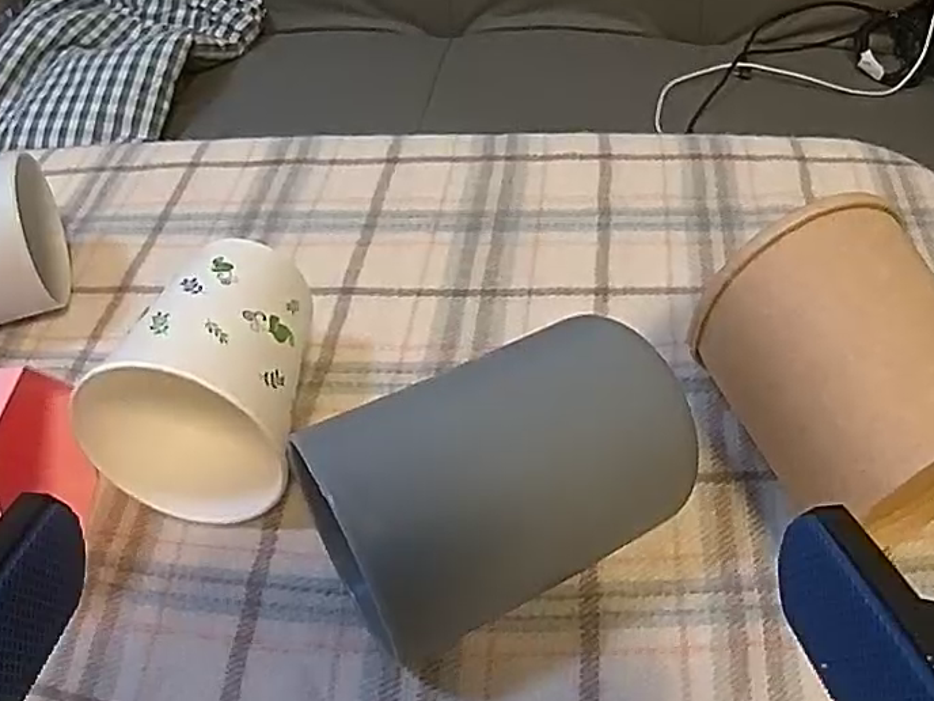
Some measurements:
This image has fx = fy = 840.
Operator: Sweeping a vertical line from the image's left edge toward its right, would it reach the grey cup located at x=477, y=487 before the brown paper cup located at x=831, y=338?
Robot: Yes
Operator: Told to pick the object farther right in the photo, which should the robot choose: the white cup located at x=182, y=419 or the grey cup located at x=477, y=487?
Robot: The grey cup
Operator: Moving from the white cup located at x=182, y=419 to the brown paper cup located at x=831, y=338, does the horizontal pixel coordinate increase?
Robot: Yes
